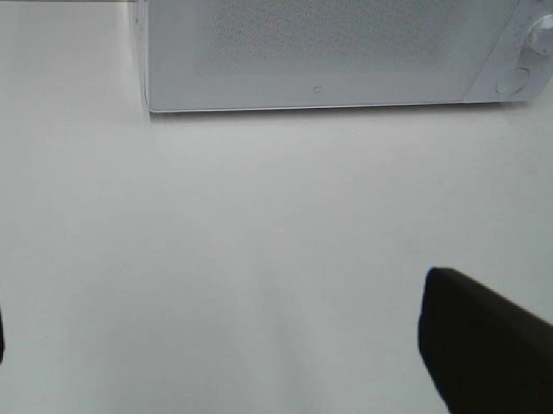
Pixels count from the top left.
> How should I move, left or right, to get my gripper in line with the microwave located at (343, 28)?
That's right.
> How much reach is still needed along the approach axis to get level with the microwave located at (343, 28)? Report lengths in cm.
39.2cm more.
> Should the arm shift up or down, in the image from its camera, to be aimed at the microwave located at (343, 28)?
Shift up, then it points at the microwave located at (343, 28).
